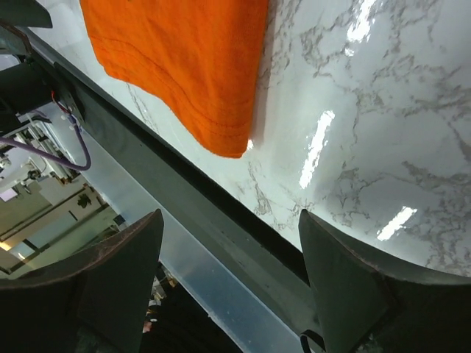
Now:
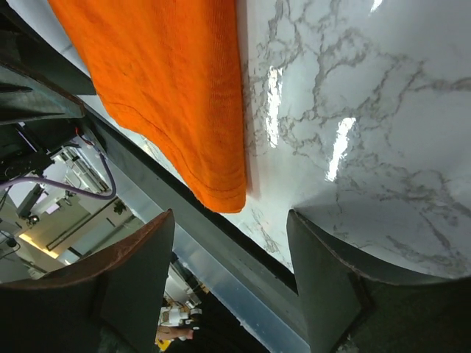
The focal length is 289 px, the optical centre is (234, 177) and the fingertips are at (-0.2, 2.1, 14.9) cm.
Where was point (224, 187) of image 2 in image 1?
[230, 121]
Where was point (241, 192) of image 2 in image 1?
[245, 133]
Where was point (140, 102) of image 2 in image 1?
[141, 35]
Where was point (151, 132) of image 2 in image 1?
[149, 72]
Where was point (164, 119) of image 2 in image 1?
[169, 50]
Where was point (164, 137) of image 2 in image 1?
[164, 76]
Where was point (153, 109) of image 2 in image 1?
[157, 40]
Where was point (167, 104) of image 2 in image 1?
[175, 31]
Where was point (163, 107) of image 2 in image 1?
[169, 36]
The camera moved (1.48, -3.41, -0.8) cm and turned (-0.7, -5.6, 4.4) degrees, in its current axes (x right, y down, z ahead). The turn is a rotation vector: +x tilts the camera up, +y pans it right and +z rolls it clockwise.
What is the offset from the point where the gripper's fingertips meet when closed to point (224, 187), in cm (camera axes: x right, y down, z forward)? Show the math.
Match in image 1: (230, 121)
Lens distortion: small
Corrected for the turn = (230, 121) rotated by (0.7, 5.6, -4.4) degrees = (254, 117)
Parallax in y = 117 − 187 = -70 px
Pixels from centre = 117 − 177 = -60 px
Depth = (focal length × move down − pixels from centre × move ahead) / parallax = (289 × (-3.41) − (-60) × (-0.8)) / (-70) = (-985.49 − 48) / (-70) = -1033.49 / (-70) = 14.8 cm
Right of the camera = (x − centre x) × depth / focal length = (224 − 234) × 14.8 / 289 = -0.5 cm
Down from the camera = (y − centre y) × depth / focal length = (187 − 177) × 14.8 / 289 = 0.5 cm
From the fingertips = (right, down, depth) − fingertips = (-0.5, 0.5, 14.8) − (-0.2, 2.1, 14.9) = (-0.3, -1.6, -0.1) cm
Between the fingers? maybe
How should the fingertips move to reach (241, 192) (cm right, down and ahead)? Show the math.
Match in image 1: (245, 133)
Lens distortion: small
Corrected for the turn = (245, 133) rotated by (0.7, 5.6, -4.4) degrees = (270, 127)
Parallax in y = 127 − 192 = -65 px
Pixels from centre = 127 − 177 = -50 px
Depth = (focal length × move down − pixels from centre × move ahead) / parallax = (289 × (-3.41) − (-50) × (-0.8)) / (-65) = (-985.49 − 40) / (-65) = -1025.49 / (-65) = 15.8 cm
Right of the camera = (x − centre x) × depth / focal length = (241 − 234) × 15.8 / 289 = 0.4 cm
Down from the camera = (y − centre y) × depth / focal length = (192 − 177) × 15.8 / 289 = 0.8 cm
From the fingertips = (right, down, depth) − fingertips = (0.4, 0.8, 15.8) − (-0.2, 2.1, 14.9) = (0.6, -1.3, 0.9) cm
Between the fingers? maybe
